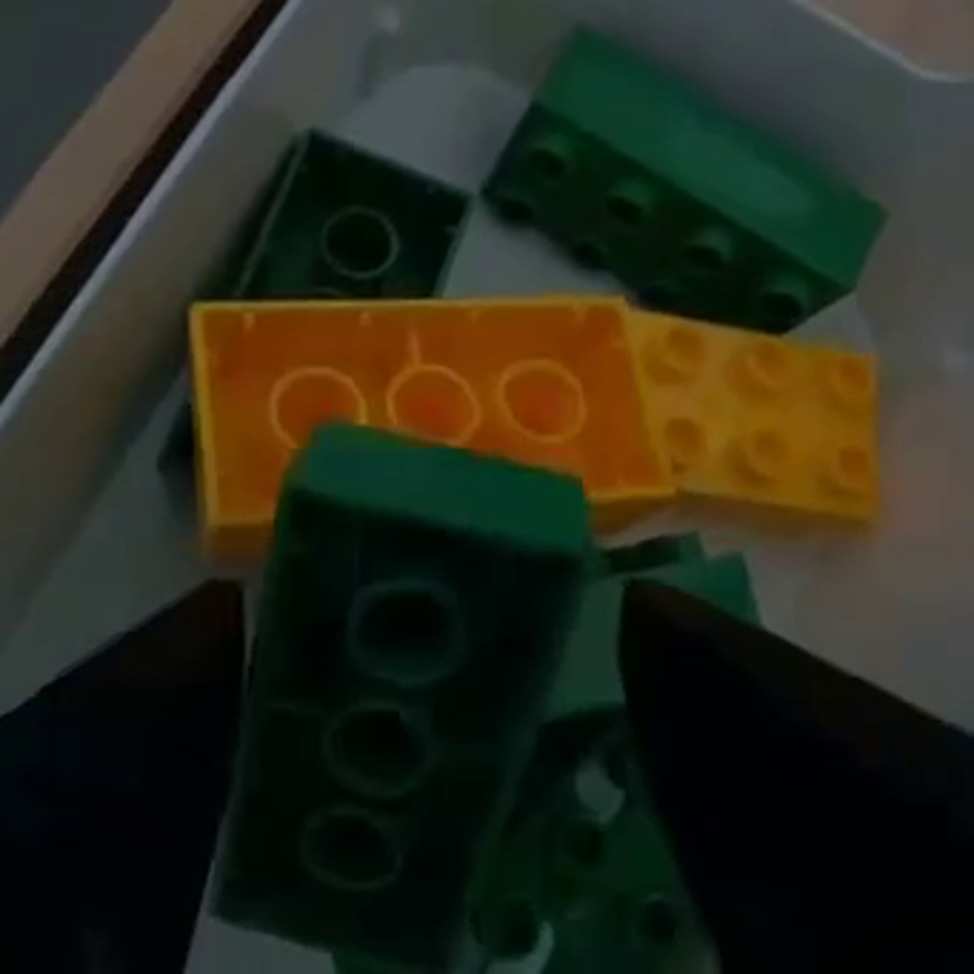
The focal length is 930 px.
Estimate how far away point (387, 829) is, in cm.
9.9
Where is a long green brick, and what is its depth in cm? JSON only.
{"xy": [398, 695], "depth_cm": 9.4}
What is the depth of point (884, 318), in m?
0.185
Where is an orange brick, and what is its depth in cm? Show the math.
Position in the image: (409, 407)
Opposite edges: (198, 432), (648, 408)
Size in pixels = √((648 - 198)² + (432 - 408)²) = 451 px
True size ≈ 6.3 cm
Depth = focal length · true size / size in pixels = 930 · 6.3 / 451 = 13.0 cm
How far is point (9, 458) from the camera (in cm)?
11.5
